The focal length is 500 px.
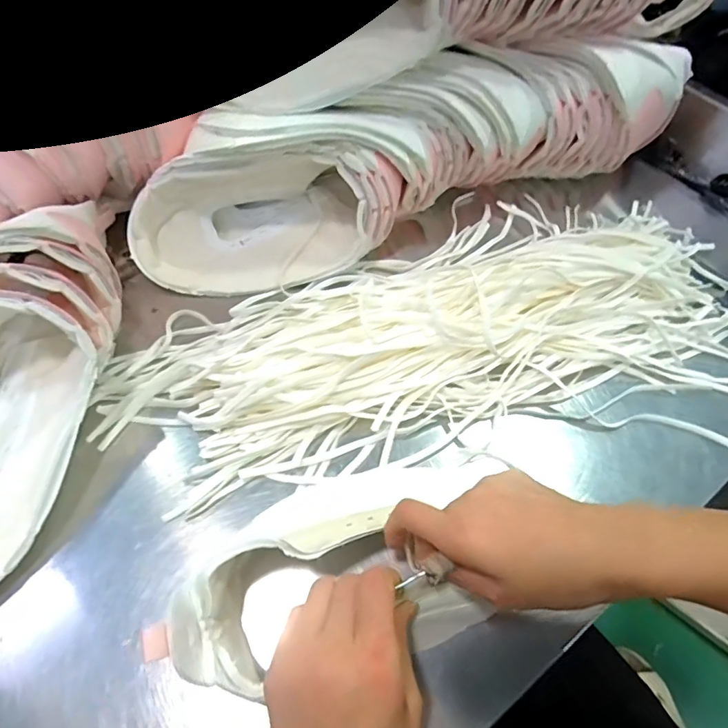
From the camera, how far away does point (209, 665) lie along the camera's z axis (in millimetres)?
283

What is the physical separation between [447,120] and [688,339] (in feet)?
1.014

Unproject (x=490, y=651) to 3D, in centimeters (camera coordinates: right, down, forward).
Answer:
(8.6, 19.7, 34.1)

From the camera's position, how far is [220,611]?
320 mm

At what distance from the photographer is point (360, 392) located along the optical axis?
16.44 inches

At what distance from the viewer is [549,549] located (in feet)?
0.869

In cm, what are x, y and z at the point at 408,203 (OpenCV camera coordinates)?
(4.5, -16.5, 50.9)

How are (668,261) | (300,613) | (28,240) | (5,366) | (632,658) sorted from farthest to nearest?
1. (632,658)
2. (668,261)
3. (5,366)
4. (28,240)
5. (300,613)

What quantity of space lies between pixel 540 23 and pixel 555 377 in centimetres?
34.4

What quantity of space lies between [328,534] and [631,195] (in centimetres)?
57.6

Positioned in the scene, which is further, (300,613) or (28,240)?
(28,240)

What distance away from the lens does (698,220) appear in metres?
0.598

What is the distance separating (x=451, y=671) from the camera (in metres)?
0.333

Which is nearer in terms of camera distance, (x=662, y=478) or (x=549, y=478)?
(x=662, y=478)

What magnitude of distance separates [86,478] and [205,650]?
19.1 cm

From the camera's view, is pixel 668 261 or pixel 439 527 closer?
pixel 439 527

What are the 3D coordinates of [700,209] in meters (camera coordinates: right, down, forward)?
(0.400, -0.183, 0.593)

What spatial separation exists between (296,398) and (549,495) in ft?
0.684

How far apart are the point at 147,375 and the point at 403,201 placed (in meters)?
0.299

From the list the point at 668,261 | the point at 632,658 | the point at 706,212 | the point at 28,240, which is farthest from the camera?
the point at 632,658

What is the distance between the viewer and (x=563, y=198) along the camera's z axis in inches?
24.35

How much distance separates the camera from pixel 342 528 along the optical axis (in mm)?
322

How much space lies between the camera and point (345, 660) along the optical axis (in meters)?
0.241
